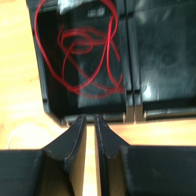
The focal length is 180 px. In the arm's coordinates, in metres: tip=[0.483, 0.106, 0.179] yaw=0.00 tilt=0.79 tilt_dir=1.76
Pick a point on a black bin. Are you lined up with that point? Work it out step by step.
Black bin: pixel (128, 81)
Where the gripper would land, going straight down: (107, 97)
Error right in the image ≈ 0.034 m
Error up in the image ≈ 0.028 m
Image right, in the arm's axes = (cos(yaw), sin(yaw)) = (cos(0.00), sin(0.00)) = (1.000, 0.000)
Image up, in the arm's axes = (-sin(yaw), cos(yaw)) = (0.000, 1.000)
Move = error right × image right + error up × image up = 0.034 × (1.000, 0.000) + 0.028 × (0.000, 1.000) = (0.034, 0.028) m
Goal = tip + move = (0.483, 0.106) + (0.034, 0.028) = (0.517, 0.134) m
Length of the move = √(0.034² + 0.028²) = 0.044 m
Lined up (within 0.02 m)? 0.044 ≥ 0.02, so no
